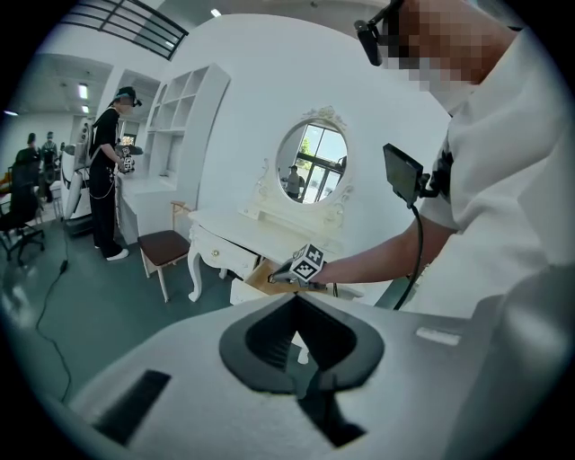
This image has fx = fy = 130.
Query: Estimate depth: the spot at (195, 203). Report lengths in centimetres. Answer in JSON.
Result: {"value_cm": 122.4}
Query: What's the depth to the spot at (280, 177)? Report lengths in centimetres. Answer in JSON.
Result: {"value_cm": 94.2}
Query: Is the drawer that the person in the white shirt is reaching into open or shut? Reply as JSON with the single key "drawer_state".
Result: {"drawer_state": "open"}
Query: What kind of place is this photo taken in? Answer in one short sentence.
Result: It is a bright indoor room with white walls, a dark green floor and white furniture.
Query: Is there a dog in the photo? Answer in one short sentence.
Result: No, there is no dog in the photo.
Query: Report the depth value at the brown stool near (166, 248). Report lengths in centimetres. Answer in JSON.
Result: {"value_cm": 79.8}
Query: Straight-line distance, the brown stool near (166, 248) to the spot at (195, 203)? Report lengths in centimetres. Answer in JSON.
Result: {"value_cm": 59.6}
